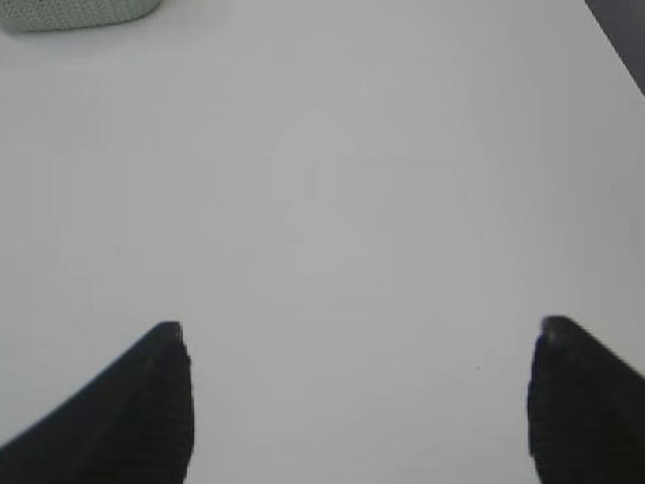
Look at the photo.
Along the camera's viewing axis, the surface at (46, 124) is 18.3 inches out.
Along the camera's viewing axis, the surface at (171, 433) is 4.3 inches out.
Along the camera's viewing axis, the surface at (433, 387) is 13.8 inches out.
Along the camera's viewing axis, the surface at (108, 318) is 15.0 inches out.
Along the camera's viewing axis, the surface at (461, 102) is 18.3 inches out.
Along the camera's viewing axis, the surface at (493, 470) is 12.9 inches out.
